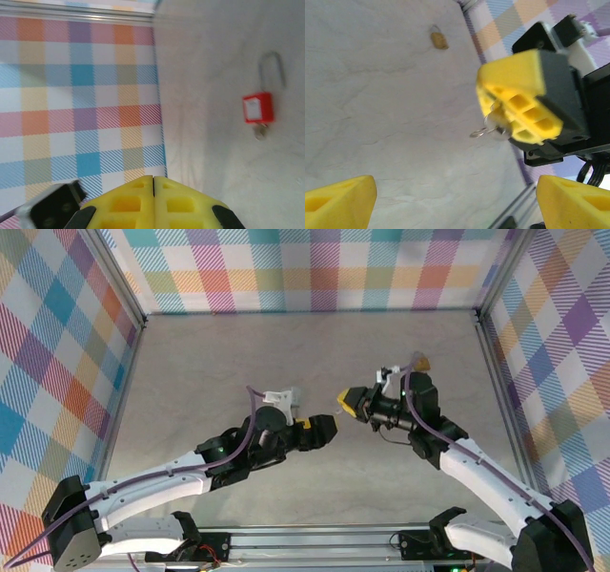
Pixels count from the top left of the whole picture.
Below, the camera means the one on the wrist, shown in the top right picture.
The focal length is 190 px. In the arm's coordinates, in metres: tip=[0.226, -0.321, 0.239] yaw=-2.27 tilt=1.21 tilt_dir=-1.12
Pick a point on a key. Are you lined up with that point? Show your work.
Key: pixel (494, 128)
Where the gripper would land, going straight down: (322, 214)
Error right in the picture ≈ 0.024 m
Error up in the picture ≈ 0.037 m
Picture right, in the arm's axes = (cos(yaw), sin(yaw)) = (cos(-2.27), sin(-2.27)) = (-0.644, -0.765)
Picture up, in the arm's axes = (-sin(yaw), cos(yaw)) = (0.765, -0.644)
Move = error right × picture right + error up × picture up = 0.024 × (-0.644, -0.765) + 0.037 × (0.765, -0.644) = (0.013, -0.042) m
Target = tip + move = (0.226, -0.321) + (0.013, -0.042) = (0.239, -0.363) m
Distance to move = √(0.013² + (-0.042)²) = 0.044 m
Lined up (within 0.02 m)? 0.044 ≥ 0.02, so no
